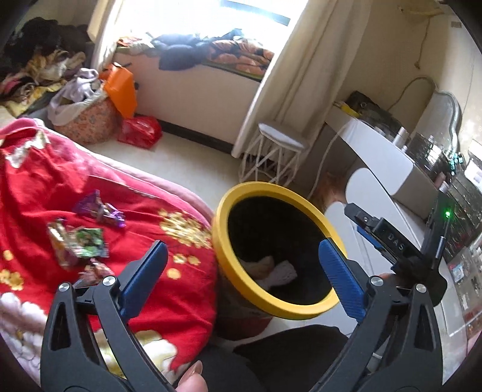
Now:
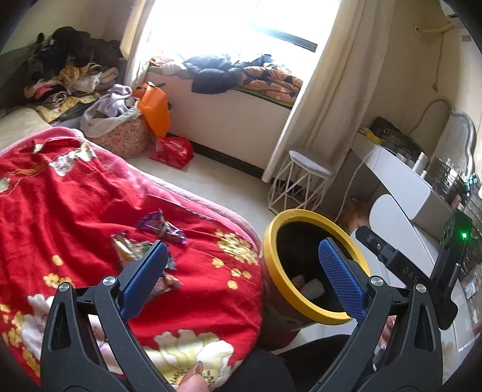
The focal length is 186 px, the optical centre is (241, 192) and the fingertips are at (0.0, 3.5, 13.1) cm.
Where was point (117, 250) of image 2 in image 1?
[51, 238]
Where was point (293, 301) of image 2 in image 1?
[247, 293]
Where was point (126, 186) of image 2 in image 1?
[70, 169]
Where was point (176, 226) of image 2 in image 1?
[116, 208]
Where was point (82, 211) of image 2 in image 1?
[28, 201]
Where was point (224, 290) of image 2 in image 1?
[161, 281]
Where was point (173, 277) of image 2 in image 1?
[104, 267]
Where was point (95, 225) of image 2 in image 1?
[39, 214]
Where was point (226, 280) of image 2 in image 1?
[167, 268]
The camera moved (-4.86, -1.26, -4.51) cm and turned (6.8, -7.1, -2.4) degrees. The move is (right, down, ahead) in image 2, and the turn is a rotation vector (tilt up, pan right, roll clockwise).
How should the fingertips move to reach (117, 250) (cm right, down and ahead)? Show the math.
Same point in image 1: (51, 238)
Lens distortion: too large to triangulate
Depth by eye ≈ 18.6 cm
Right of the camera ≈ -15.4 cm
Down from the camera ≈ 7.3 cm
Offset = (right, down, depth) - fingertips = (-15.4, 7.3, 18.6) - (0.0, 3.5, 13.1) = (-15.4, 3.8, 5.5) cm
Between the fingers? no
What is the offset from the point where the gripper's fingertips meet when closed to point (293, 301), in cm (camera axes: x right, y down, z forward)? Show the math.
Same point in image 1: (247, 293)
Lens distortion: too large to triangulate
Depth by eye ≈ 22.0 cm
Right of the camera ≈ 7.3 cm
Down from the camera ≈ 15.2 cm
Offset = (right, down, depth) - fingertips = (7.3, 15.2, 22.0) - (0.0, 3.5, 13.1) = (7.3, 11.7, 8.9) cm
Between the fingers? no
